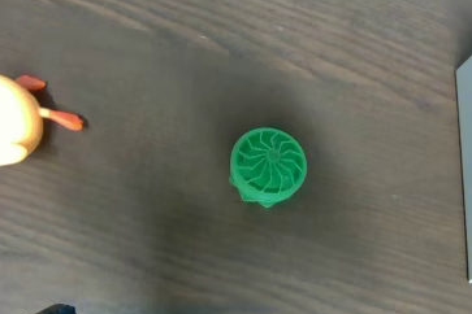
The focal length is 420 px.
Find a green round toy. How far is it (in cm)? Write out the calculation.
Position in the image: (268, 166)
Endpoints: (268, 127), (268, 206)
Apparent span = 206 - 127 = 79 px
Physical span ≈ 5.4 cm
Distance = focal length × physical span / apparent span = 420 × 5.4 / 79 = 28.7 cm
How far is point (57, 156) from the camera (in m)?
0.280
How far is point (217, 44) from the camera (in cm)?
33.2
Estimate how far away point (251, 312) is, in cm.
27.4
